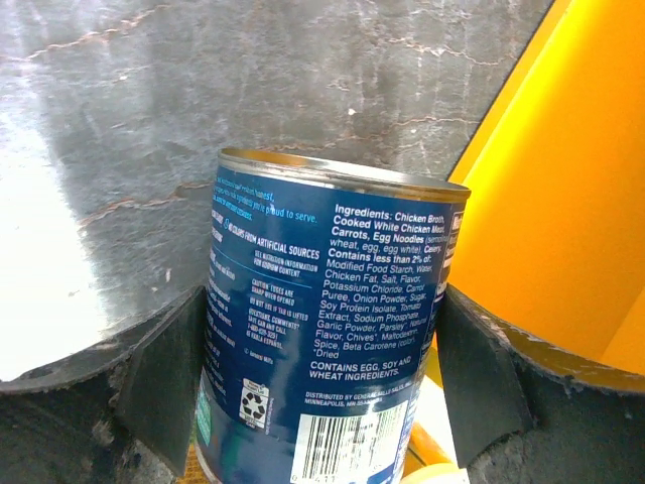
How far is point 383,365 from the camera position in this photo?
4.33 inches

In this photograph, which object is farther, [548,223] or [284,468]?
[548,223]

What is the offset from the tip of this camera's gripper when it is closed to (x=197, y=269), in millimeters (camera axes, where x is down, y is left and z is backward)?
(-7, 53, -17)

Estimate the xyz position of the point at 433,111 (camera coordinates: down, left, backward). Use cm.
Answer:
(-6.5, -5.3, -19.7)

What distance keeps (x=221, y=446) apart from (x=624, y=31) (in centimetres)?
28.9

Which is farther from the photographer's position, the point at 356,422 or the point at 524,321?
the point at 524,321

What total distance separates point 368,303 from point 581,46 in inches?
8.26

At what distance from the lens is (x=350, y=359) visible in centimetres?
10.5

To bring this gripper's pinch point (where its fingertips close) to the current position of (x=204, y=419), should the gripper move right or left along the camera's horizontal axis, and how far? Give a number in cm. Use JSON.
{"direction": "left", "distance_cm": 3.8}

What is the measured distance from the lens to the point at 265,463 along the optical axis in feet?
0.37

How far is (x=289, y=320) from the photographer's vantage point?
4.04 inches

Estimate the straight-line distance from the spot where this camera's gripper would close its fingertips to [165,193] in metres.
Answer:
0.07

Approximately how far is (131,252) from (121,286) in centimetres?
1.5

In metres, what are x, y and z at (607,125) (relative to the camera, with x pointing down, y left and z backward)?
(-0.071, -0.171, -0.238)

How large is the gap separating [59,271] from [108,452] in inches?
3.75

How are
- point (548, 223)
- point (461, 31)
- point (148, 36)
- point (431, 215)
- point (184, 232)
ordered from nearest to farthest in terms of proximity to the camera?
point (431, 215), point (148, 36), point (184, 232), point (461, 31), point (548, 223)

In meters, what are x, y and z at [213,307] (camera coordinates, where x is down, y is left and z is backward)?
(0.020, 0.035, -0.119)

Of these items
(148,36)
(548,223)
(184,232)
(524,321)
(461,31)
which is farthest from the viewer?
(524,321)

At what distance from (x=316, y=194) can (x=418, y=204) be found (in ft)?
0.09

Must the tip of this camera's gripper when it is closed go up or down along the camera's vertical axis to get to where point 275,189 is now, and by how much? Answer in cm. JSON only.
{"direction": "up", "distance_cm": 3.2}

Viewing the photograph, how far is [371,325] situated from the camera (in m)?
0.10

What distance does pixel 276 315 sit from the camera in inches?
4.07

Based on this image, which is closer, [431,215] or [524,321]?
[431,215]

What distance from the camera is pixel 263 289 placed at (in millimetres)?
104

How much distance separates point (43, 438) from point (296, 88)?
14.4cm

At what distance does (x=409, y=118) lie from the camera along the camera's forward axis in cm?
19.2

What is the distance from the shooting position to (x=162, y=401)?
3.85 inches
